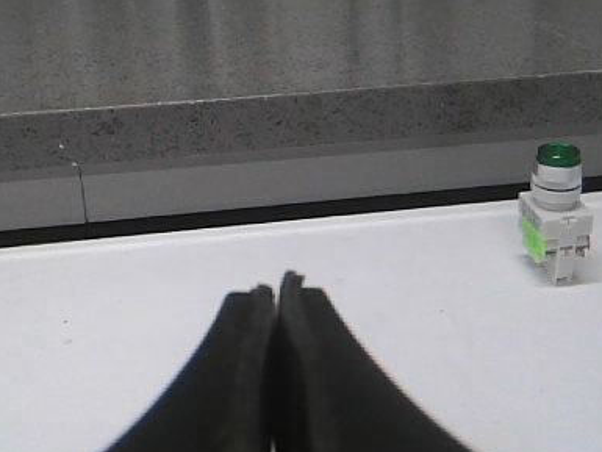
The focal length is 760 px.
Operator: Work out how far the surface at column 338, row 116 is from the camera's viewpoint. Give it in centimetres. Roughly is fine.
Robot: ~51 cm
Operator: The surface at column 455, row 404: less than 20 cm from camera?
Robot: nope
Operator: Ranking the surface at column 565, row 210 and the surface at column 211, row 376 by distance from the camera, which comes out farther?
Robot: the surface at column 565, row 210
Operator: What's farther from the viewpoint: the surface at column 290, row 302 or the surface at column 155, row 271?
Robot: the surface at column 155, row 271
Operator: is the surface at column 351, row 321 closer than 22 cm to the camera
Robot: nope
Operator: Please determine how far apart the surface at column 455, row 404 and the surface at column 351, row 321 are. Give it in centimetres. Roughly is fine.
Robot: ~8 cm
